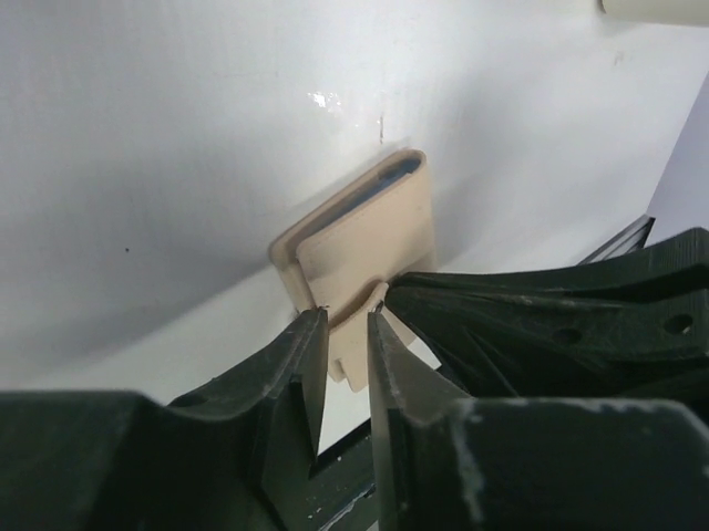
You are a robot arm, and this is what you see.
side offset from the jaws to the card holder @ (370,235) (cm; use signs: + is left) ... -0.9
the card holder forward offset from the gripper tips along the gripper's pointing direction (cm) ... 4.2
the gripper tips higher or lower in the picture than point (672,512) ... higher
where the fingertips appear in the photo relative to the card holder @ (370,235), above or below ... below
